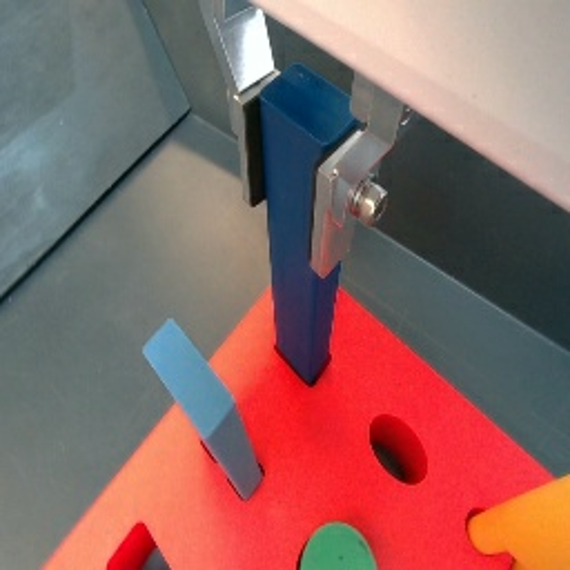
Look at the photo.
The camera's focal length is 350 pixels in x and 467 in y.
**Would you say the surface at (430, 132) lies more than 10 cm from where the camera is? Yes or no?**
Yes.

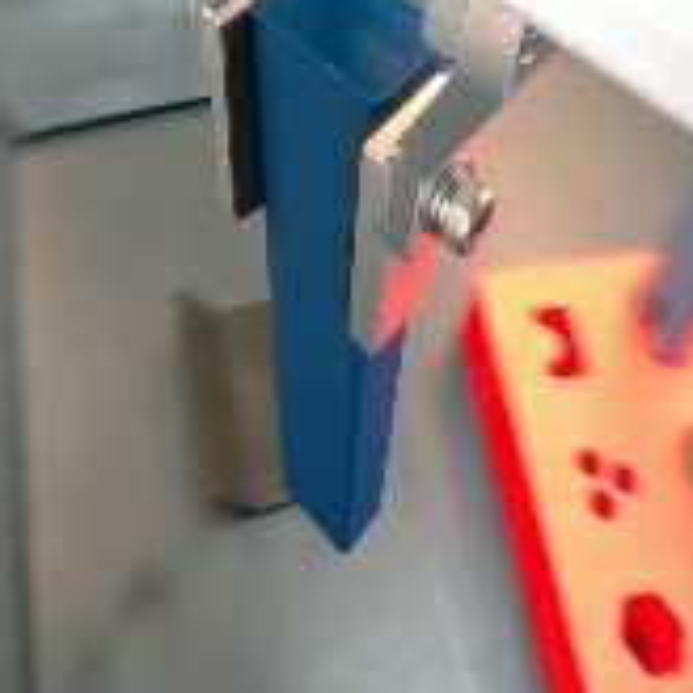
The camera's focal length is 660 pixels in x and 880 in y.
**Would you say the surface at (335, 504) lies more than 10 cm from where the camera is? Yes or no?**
Yes.

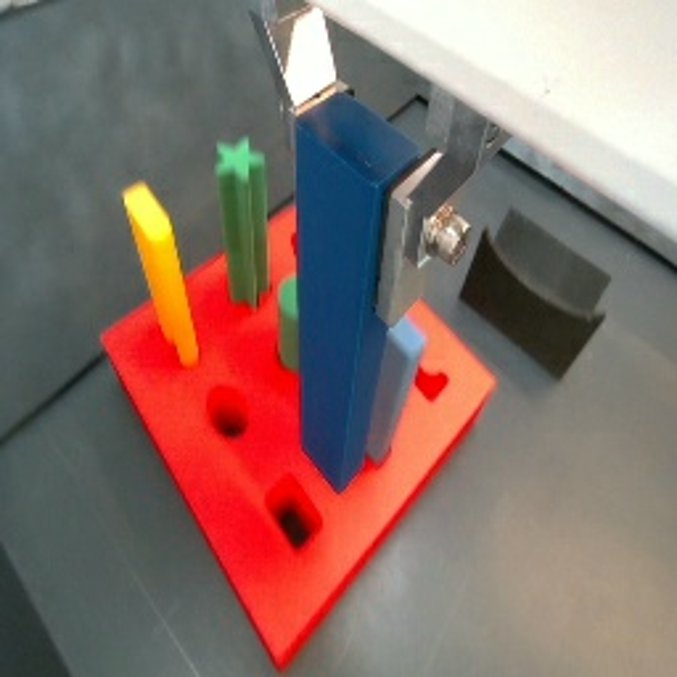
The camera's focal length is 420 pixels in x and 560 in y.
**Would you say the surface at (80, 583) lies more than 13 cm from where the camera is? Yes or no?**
Yes.

